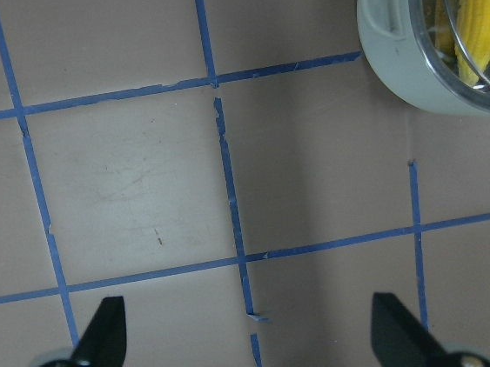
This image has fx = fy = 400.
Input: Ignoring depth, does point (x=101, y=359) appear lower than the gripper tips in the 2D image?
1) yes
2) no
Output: 1
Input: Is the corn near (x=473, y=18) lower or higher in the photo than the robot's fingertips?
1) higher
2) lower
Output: 1
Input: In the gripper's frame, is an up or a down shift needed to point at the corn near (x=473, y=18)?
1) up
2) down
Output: 1
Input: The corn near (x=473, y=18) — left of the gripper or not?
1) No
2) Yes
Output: 1
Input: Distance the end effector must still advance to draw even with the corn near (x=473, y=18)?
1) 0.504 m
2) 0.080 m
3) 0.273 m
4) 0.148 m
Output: 3
